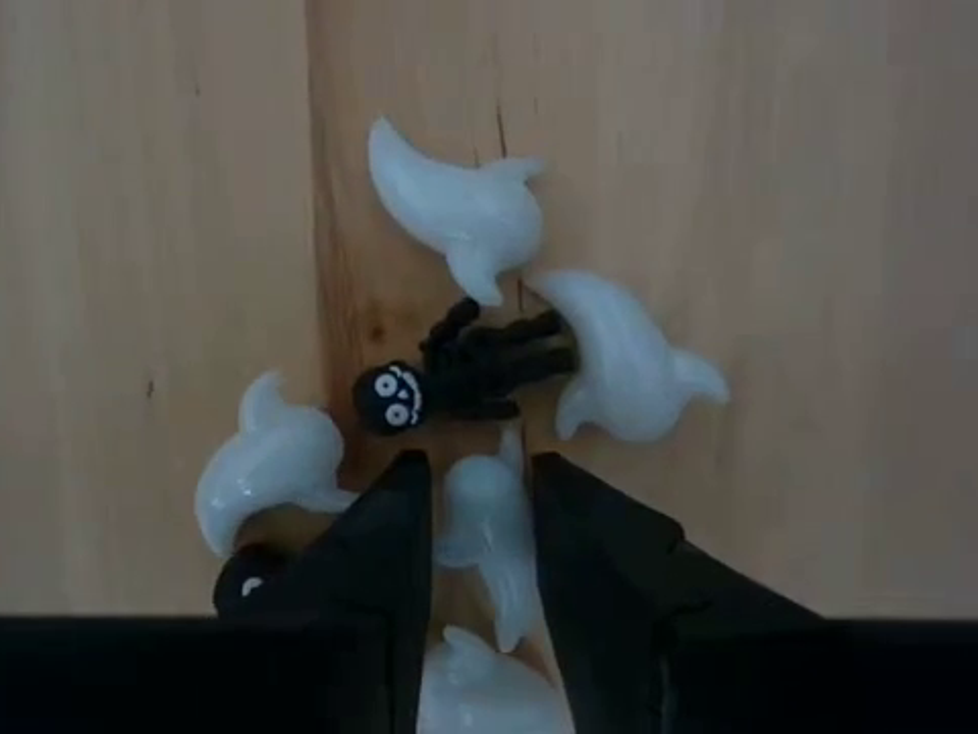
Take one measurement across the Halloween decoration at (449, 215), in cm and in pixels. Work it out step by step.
Physical size ≈ 2.5 cm
Opposite edges: (377, 195), (540, 241)
Size in the image = √((540 - 377)² + (241 - 195)²) = 169 px
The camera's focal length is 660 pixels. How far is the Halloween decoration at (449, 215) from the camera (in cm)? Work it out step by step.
Depth = focal length · physical size / size in the image = 660 · 2.5 / 169 = 9.8 cm
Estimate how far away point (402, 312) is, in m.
0.10
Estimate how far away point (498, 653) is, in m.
0.11
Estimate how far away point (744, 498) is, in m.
0.11
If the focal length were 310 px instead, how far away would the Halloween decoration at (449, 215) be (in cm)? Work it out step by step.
Depth = focal length · physical size / size in the image = 310 · 2.5 / 169 = 4.6 cm
